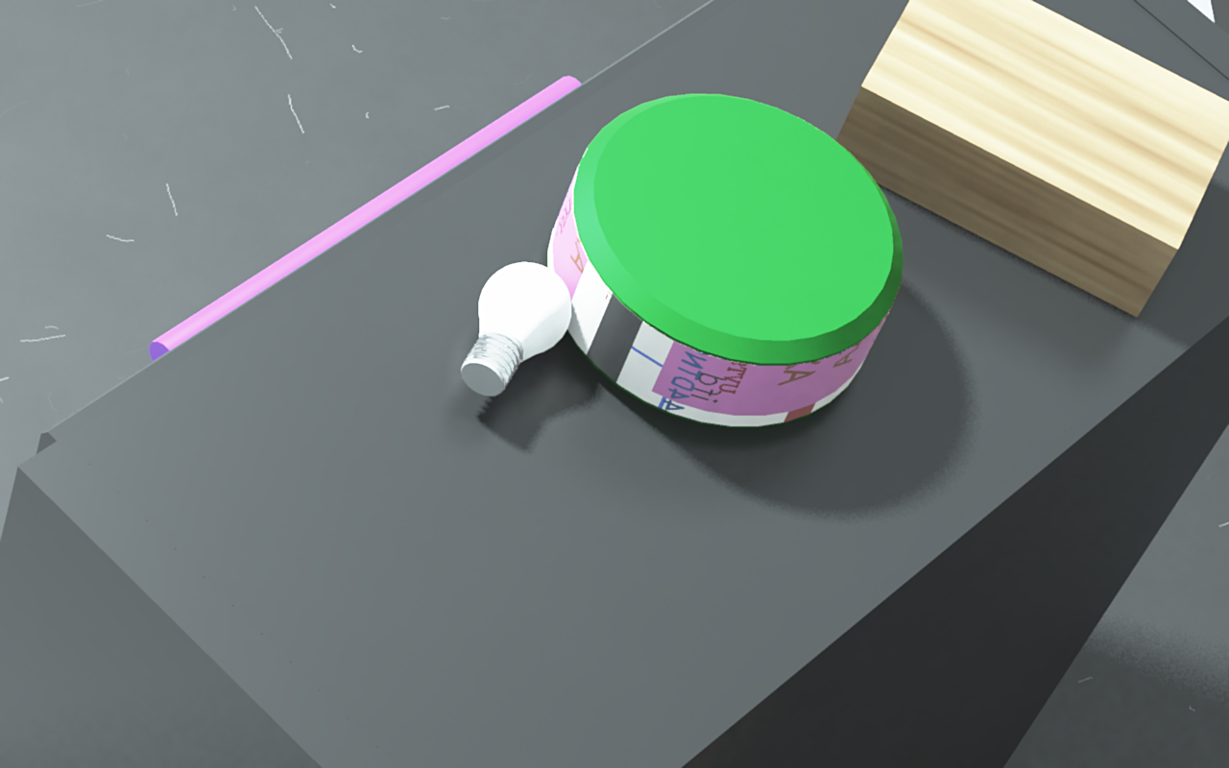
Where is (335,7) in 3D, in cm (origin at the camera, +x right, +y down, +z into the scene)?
(-10.6, -14.4, 144.3)

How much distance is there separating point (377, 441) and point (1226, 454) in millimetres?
593

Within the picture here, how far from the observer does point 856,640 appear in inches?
36.53

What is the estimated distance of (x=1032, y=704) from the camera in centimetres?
123.6

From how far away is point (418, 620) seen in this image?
2.883ft

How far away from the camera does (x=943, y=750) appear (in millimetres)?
1159

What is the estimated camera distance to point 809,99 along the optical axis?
1.012 metres

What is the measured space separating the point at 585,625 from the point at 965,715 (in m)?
0.282

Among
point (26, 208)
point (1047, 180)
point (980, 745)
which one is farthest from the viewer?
point (26, 208)

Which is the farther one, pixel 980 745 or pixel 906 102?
pixel 980 745

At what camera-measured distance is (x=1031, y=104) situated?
99.0cm

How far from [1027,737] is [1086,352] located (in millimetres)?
364

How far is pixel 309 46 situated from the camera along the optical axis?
1428 millimetres

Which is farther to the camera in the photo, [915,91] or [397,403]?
[915,91]

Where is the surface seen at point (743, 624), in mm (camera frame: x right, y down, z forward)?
(31, 57, 902)

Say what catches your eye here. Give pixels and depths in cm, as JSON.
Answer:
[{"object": "block", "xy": [1040, 139], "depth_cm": 98.3}, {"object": "can", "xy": [725, 260], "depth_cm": 92.2}]

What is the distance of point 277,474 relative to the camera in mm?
893

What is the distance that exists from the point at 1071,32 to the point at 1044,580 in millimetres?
165
